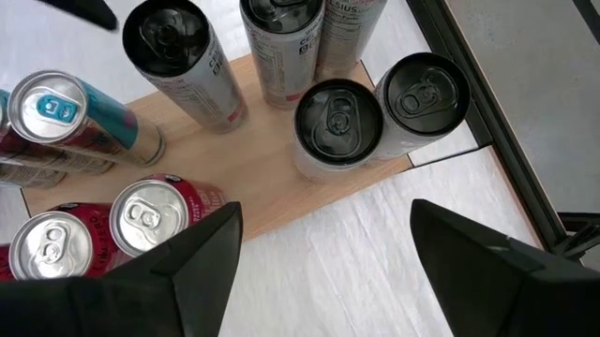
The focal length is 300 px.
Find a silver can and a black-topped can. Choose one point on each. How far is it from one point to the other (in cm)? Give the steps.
Silver can: at (282, 21), depth ≈ 19.4 cm
Black-topped can: at (422, 90), depth ≈ 18.4 cm
Difference across the image ≈ 9.7 cm
Depth difference = 19.4 - 18.4 = 1.0 cm
Straight-line distance = sqrt(difference across the image^2 + depth difference^2) = sqrt(9.7^2 + 1.0^2) = 9.8 cm
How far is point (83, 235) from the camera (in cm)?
20.3
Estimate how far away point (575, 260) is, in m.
0.35
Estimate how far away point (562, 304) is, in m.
0.05
